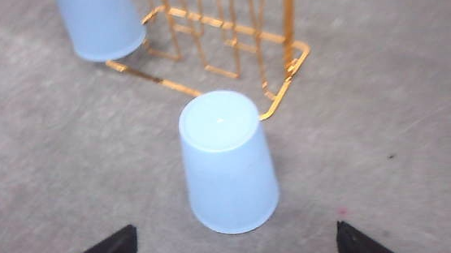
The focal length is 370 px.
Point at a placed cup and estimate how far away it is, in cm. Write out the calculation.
Pixel: (232, 186)
Opposite edges: (185, 172), (269, 151)
Apparent size = √((269 − 185)² + (172 − 151)²) = 87 px
Actual size ≈ 6.5 cm
Depth = focal length × actual size ÷ apparent size = 370 × 6.5 ÷ 87 = 27.6 cm
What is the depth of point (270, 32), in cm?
47.1
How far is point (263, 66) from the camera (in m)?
0.435
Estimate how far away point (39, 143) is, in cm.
39.6
